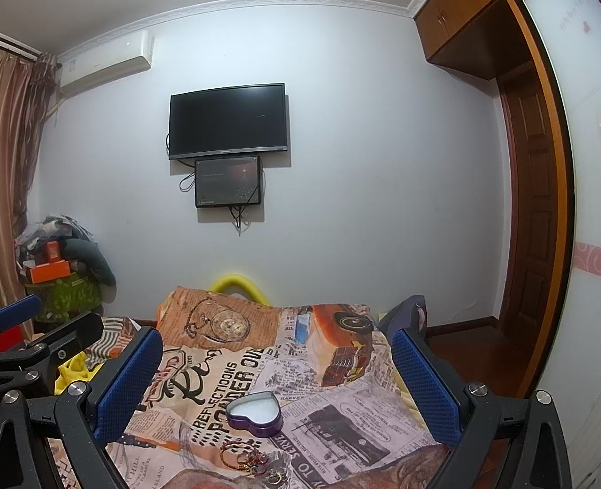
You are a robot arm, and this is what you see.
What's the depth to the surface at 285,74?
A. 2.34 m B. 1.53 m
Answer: B.
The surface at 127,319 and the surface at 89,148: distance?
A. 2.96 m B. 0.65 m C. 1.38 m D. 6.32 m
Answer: C.
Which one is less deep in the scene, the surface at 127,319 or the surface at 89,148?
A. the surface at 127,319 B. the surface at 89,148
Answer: A.
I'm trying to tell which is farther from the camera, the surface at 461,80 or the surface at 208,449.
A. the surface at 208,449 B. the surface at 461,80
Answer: B.
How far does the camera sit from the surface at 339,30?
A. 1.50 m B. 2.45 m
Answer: A.
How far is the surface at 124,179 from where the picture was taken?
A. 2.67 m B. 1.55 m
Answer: B.
